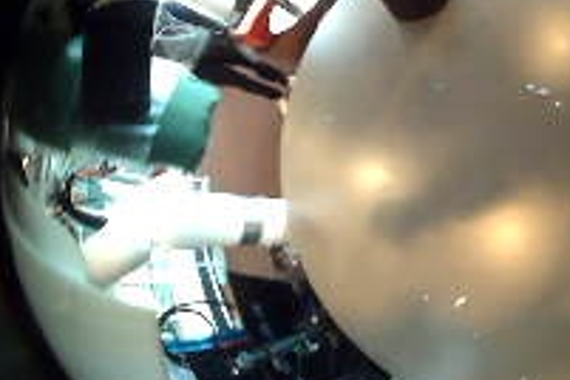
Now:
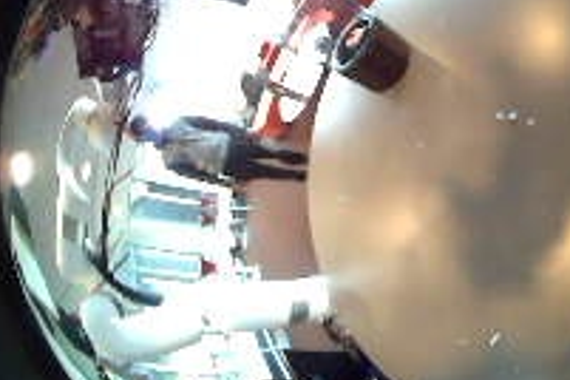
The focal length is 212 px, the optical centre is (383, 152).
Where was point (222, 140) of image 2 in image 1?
[201, 36]
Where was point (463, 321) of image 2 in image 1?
[429, 275]
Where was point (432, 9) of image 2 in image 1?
out of view
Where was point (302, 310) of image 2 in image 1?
[253, 232]
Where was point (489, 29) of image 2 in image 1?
[540, 6]
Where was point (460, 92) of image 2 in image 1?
[493, 50]
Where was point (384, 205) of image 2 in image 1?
[374, 138]
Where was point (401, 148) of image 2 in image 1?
[410, 85]
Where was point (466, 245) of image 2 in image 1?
[454, 200]
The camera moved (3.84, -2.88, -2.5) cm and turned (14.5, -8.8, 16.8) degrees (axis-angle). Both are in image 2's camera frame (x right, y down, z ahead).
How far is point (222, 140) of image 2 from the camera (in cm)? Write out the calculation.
Same point in image 1: (201, 36)
Lens distortion: too large to triangulate
Estimated depth ≈ 130.1 cm
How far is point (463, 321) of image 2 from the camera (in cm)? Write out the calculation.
Same point in image 1: (429, 275)
Lens distortion: too large to triangulate
Estimated depth ≈ 19.7 cm
